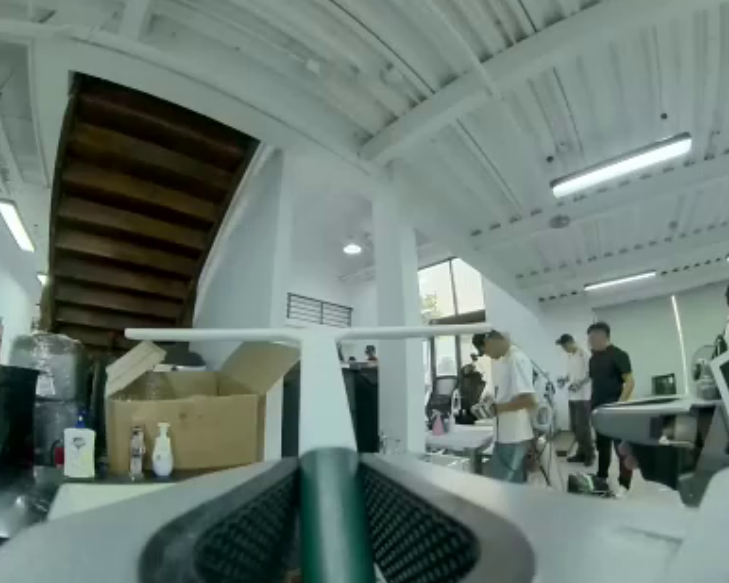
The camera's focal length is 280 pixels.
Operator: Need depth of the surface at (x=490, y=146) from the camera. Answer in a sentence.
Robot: I'd estimate 2.11 meters.
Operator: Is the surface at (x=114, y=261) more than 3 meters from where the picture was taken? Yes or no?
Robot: no
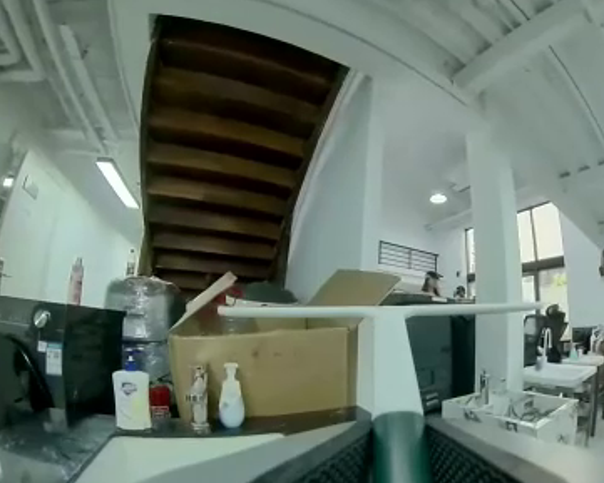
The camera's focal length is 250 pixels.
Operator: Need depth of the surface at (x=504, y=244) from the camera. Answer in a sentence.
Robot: I'd estimate 1.18 meters.
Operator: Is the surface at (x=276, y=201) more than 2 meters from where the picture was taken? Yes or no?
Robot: yes
